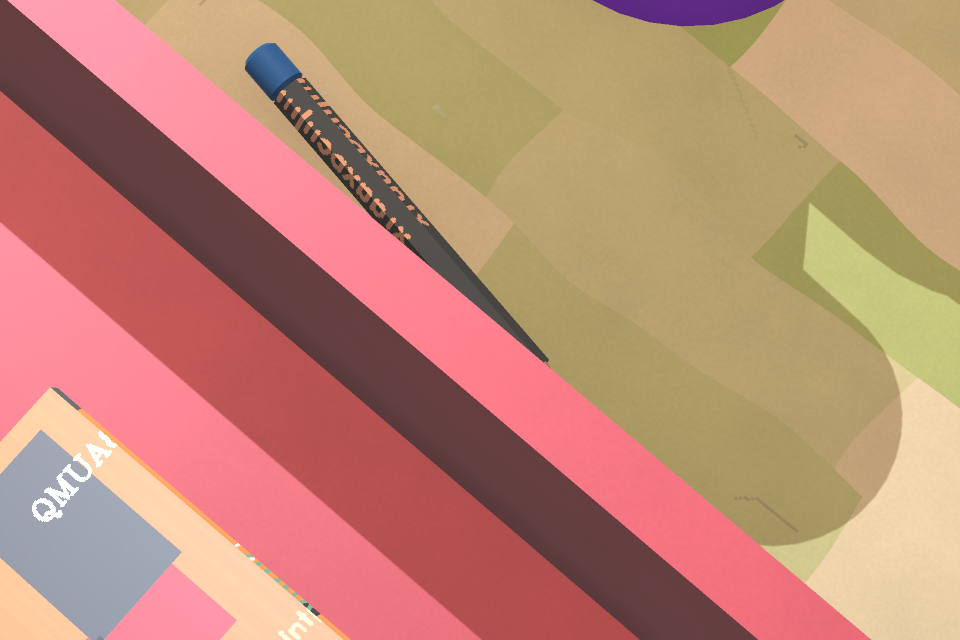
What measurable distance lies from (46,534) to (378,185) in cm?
11.4

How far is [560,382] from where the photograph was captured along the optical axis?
1.400 ft

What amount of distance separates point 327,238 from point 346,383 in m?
0.110

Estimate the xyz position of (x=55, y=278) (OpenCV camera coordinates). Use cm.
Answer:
(-8.5, -0.8, 55.0)

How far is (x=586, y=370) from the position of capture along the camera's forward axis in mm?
549

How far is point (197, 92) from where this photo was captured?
0.436 meters

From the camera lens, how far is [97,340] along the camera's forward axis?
1.797 feet

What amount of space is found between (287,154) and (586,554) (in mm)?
98

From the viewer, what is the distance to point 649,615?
492mm

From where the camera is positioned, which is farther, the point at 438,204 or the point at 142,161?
the point at 438,204

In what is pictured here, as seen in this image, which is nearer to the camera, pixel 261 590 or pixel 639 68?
pixel 261 590

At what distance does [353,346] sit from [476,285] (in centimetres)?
6.7

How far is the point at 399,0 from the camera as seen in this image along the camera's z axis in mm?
565

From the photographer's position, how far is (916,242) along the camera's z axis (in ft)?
1.817

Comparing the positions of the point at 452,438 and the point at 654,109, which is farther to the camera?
the point at 654,109

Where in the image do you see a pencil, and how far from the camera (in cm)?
[370, 180], 54.9 cm

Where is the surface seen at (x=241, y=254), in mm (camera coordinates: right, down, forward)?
(-43, -12, 491)

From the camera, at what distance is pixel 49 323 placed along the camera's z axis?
0.549 m
